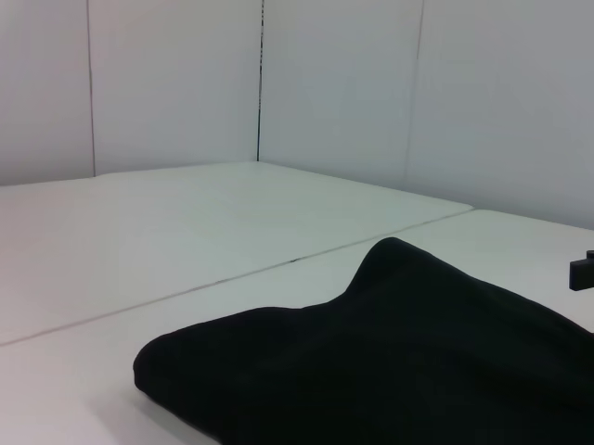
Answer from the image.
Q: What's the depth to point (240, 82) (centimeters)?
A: Its depth is about 123.5 centimeters.
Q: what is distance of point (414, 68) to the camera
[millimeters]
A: Approximately 1035 millimeters.
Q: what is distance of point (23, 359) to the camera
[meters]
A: Roughly 0.410 meters.
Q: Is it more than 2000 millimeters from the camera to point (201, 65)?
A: nope
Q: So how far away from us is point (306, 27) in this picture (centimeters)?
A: I'd say 116.7 centimeters.
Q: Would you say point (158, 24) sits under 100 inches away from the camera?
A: yep
